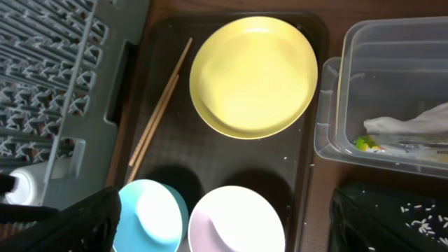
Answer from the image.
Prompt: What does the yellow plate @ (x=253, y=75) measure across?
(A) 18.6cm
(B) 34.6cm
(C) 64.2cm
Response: A

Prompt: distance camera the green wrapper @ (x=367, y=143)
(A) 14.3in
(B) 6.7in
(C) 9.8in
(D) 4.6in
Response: C

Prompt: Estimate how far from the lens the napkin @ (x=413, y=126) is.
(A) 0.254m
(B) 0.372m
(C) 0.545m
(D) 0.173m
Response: A

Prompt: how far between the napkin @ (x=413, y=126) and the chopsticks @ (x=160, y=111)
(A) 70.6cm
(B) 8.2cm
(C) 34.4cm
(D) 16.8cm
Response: C

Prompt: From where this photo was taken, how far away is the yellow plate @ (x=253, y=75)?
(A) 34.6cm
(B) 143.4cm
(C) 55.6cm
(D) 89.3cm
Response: A

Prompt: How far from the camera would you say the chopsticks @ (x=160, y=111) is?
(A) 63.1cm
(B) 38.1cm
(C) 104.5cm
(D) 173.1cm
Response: B

